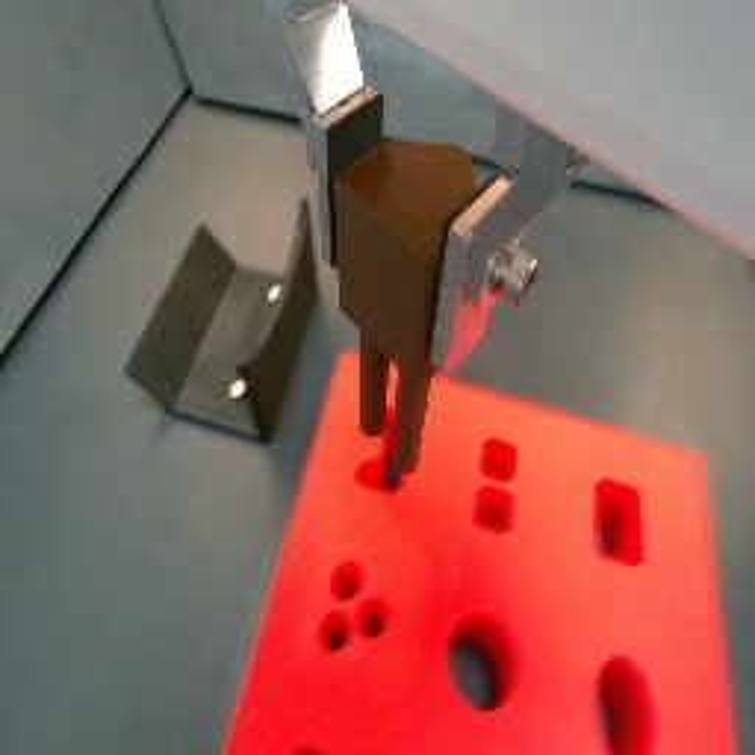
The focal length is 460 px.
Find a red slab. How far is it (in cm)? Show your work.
Position in the image: (573, 555)
Edges: (281, 554), (712, 554)
Size in pixels = 712 - 281 = 431 px
Physical size ~ 23.7 cm
Depth = focal length * physical size / size in pixels = 460 * 23.7 / 431 = 25.3 cm
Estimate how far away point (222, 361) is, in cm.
36.7
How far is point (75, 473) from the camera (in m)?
0.333
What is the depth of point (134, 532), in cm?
31.4
